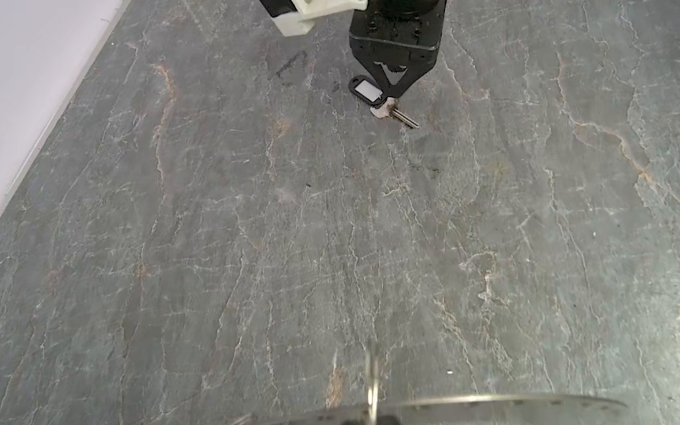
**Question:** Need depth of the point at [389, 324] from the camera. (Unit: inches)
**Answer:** 13.0 in

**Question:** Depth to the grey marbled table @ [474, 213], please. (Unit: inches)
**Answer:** 13.9 in

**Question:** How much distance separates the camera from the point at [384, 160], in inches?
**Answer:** 15.7 in

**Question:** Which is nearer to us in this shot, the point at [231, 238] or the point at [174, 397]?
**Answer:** the point at [174, 397]

